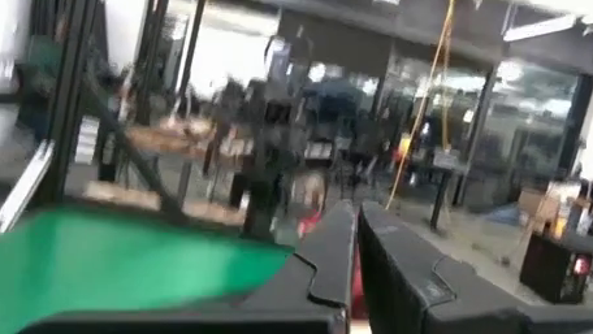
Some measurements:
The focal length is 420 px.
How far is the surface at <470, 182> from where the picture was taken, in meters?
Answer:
About 4.49 metres
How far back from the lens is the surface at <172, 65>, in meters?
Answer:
About 3.66 metres
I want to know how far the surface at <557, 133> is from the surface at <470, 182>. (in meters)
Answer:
About 1.14 metres
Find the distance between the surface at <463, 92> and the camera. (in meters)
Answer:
About 4.29 metres
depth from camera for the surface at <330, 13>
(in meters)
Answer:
About 3.95 metres
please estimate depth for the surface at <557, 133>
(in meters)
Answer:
About 4.49 metres
